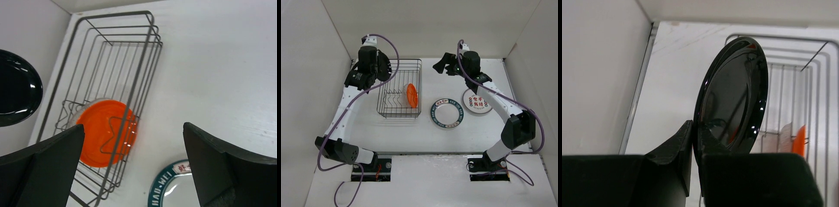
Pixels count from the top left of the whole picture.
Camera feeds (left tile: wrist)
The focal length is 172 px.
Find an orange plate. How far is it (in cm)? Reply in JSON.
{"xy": [106, 138], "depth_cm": 36.9}
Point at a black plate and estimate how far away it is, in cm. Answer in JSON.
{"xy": [17, 88], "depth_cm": 33.5}
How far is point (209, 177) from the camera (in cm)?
9.3
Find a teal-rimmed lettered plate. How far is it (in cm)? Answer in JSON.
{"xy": [173, 185], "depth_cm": 34.9}
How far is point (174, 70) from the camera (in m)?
0.405
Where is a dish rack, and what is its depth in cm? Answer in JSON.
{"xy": [147, 64], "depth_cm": 44.7}
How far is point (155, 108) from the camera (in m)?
0.411
